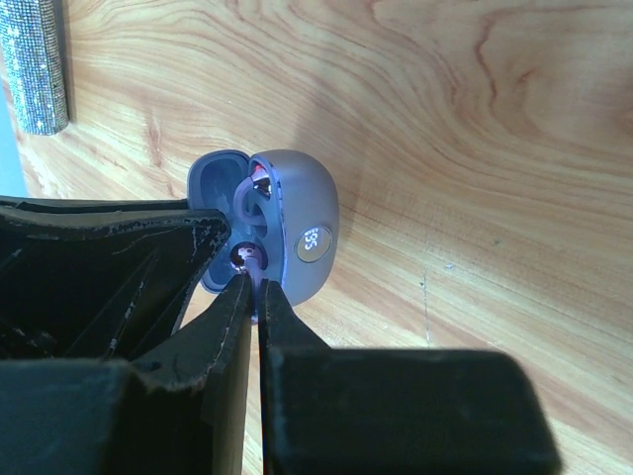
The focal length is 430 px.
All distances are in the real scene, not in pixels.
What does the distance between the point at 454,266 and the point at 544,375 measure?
0.046 metres

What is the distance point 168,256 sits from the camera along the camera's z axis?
0.136 m

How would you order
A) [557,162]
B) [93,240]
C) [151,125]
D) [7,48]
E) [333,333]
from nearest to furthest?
[93,240] < [557,162] < [333,333] < [151,125] < [7,48]

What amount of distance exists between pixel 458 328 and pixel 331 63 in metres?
0.112

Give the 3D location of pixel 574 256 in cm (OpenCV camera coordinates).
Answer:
(7.6, 0.6, 13.3)

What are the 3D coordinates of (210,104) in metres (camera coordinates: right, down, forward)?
(-0.056, -0.070, 0.219)

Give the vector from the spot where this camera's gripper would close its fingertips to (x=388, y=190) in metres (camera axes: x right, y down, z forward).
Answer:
(0.049, -0.035, 0.018)

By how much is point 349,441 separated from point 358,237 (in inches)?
6.06

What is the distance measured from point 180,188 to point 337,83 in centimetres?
13.9

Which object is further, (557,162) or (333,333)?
(333,333)

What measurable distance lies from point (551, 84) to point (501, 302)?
0.070m

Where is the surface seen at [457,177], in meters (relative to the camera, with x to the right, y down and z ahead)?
(0.047, -0.020, 0.148)

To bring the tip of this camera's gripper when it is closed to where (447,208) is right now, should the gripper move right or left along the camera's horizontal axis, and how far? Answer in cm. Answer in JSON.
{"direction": "right", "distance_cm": 6.7}

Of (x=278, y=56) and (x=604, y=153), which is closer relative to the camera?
(x=604, y=153)

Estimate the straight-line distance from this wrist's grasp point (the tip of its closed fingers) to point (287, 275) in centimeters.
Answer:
1.3

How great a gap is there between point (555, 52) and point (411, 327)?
10.8 cm

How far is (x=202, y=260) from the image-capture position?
15.2 centimetres

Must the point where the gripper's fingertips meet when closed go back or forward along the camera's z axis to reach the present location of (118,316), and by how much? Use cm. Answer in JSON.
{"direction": "back", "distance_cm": 2.9}

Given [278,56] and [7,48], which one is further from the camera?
[7,48]

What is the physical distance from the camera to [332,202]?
0.517ft

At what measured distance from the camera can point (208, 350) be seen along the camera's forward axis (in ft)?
0.268

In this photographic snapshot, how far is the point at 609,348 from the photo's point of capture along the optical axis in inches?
5.32

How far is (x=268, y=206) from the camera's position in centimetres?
14.6

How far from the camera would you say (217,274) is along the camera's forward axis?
0.557ft

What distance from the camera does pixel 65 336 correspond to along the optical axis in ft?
0.348

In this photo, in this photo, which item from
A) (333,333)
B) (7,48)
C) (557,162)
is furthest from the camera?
(7,48)

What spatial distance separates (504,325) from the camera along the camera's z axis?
15.4cm
